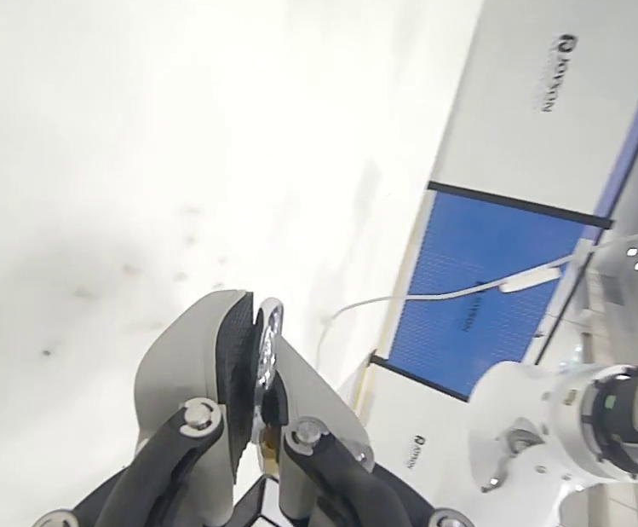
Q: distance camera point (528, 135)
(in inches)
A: 111.5 in
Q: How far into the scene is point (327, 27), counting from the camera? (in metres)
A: 0.234 m
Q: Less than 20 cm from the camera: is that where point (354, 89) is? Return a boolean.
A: False
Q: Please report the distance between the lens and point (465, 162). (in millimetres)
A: 3068 mm
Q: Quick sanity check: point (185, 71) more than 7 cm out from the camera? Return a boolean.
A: True
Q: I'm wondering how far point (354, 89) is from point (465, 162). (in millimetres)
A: 2999 mm
